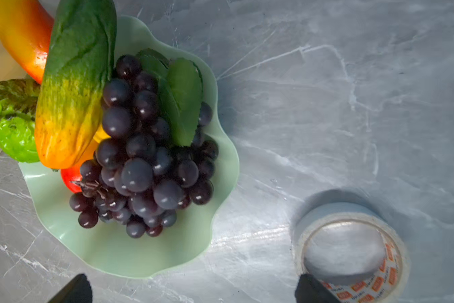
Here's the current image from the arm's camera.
If someone said the camera shows the long green-orange papaya on the gripper's right, would you agree or disagree? -> disagree
Is it true that the long green-orange papaya is anywhere but the right half of the image? -> yes
